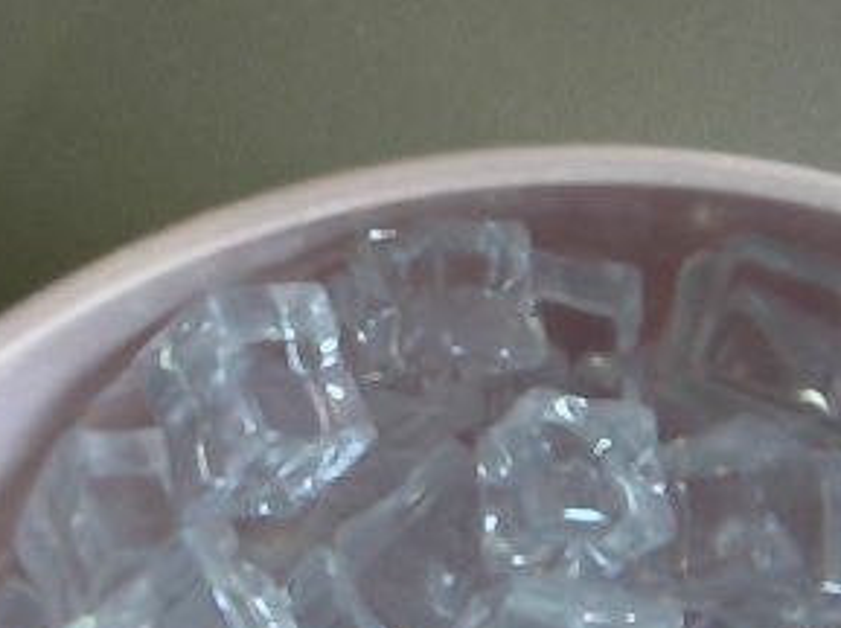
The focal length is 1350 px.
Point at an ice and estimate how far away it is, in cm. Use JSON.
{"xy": [266, 420], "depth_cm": 16.8}
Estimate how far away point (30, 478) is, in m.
0.18
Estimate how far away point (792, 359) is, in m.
0.17
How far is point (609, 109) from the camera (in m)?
0.23
